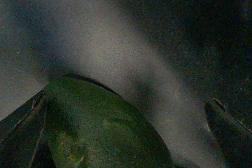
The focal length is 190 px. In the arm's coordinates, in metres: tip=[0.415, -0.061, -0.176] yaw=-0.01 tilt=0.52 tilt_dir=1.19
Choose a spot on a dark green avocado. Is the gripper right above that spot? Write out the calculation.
Dark green avocado: at (99, 131)
Spot straight below the gripper: (114, 89)
Gap right in the image ≈ -0.015 m
Gap up in the image ≈ -0.010 m
Image right, in the arm's axes = (cos(yaw), sin(yaw)) = (cos(-0.01), sin(-0.01)) = (1.000, -0.010)
Image up, in the arm's axes = (-sin(yaw), cos(yaw)) = (0.010, 1.000)
Move = gap right × image right + gap up × image up = -0.015 × (1.000, -0.010) + (-0.010) × (0.010, 1.000) = (-0.015, -0.010) m
Goal = tip + move = (0.415, -0.061) + (-0.015, -0.010) = (0.400, -0.071) m
Distance to move = √((-0.015)² + (-0.010)²) = 0.018 m
Lined up (within 0.02 m)? 0.018 < 0.02, so yes
